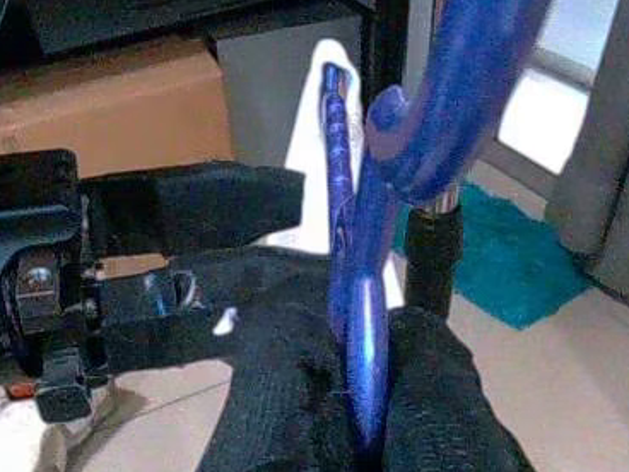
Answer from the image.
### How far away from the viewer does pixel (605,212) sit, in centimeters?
Its depth is about 110.3 centimeters.

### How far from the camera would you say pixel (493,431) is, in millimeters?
Around 67 millimeters.

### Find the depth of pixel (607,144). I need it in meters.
That's 1.050 meters.

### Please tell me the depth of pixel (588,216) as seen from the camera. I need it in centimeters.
Around 111.0 centimeters.

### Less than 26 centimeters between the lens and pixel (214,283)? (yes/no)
Yes.

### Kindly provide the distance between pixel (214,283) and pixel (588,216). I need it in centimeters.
Looks like 106.4 centimeters.

